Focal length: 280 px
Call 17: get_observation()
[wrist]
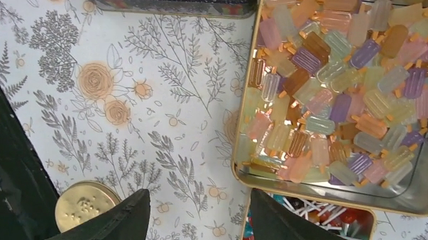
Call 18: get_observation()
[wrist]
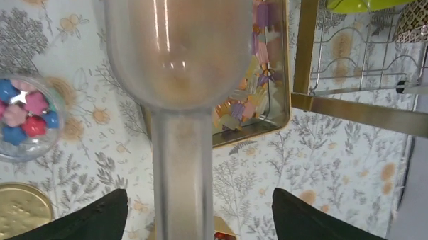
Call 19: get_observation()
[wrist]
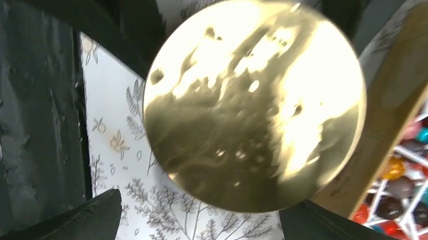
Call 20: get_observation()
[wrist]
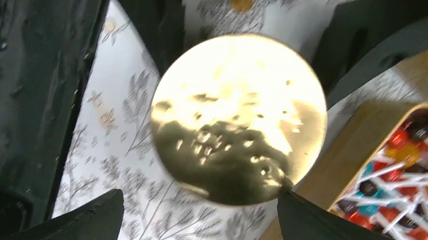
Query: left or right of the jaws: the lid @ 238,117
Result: Should be right.
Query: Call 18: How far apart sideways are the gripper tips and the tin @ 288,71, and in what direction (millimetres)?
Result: My estimate is 110 millimeters right.
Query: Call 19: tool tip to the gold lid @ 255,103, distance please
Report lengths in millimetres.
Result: About 66 millimeters.
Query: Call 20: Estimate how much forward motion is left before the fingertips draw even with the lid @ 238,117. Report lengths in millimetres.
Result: That'd be 14 millimeters.
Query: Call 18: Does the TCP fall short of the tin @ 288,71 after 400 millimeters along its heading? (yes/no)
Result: No
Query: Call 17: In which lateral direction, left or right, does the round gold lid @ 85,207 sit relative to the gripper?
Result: Left, I think.
